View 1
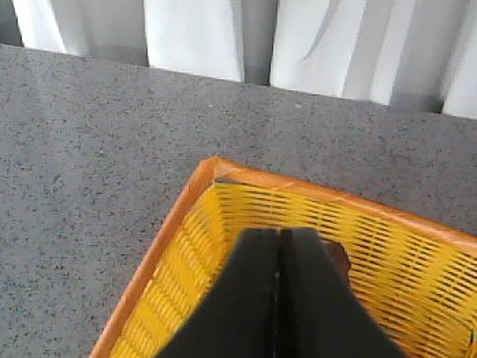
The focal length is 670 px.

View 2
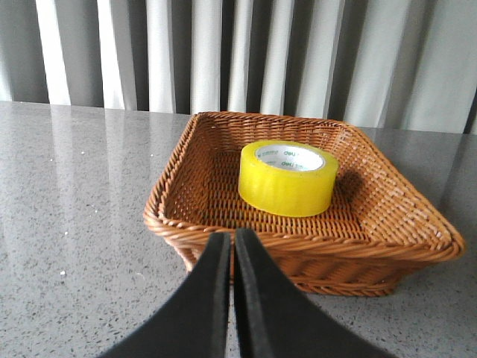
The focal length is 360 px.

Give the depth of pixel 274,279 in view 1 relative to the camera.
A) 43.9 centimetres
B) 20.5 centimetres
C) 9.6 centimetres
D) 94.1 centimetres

C

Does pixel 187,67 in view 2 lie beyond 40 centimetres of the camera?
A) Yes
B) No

A

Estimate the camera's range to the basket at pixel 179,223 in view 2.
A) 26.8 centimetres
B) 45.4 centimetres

A

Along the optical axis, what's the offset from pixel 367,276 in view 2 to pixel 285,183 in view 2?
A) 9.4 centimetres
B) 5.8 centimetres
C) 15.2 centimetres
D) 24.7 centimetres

A

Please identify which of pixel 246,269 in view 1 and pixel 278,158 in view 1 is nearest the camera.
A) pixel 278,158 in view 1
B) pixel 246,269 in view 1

B

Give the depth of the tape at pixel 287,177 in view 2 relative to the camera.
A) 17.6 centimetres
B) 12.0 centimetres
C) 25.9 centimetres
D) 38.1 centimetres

D

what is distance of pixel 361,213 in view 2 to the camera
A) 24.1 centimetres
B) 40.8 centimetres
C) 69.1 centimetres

B

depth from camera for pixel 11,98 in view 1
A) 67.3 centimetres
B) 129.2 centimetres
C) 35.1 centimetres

A

